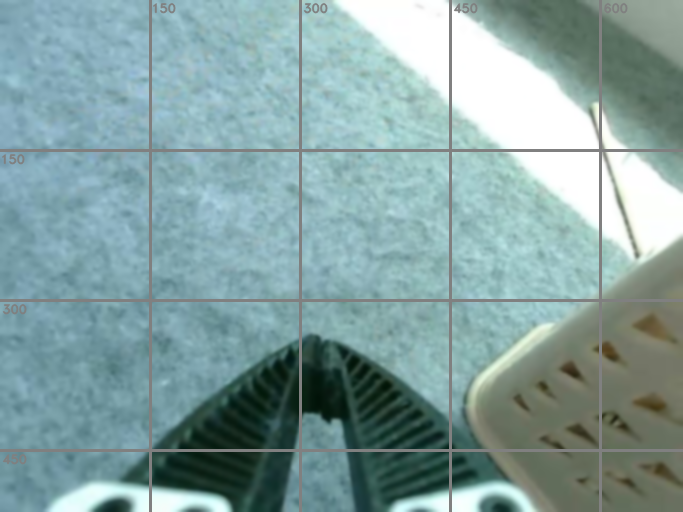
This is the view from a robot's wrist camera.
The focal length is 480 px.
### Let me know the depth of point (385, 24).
0.322 m.

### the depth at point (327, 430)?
0.174 m.

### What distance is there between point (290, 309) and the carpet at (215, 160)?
0.085 m.

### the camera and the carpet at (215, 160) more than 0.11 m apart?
Yes.

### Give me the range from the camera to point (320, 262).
0.211 m.

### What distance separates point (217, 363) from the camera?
0.178 m.

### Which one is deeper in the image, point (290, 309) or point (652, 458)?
Point (290, 309).

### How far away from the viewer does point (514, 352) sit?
0.204 m.

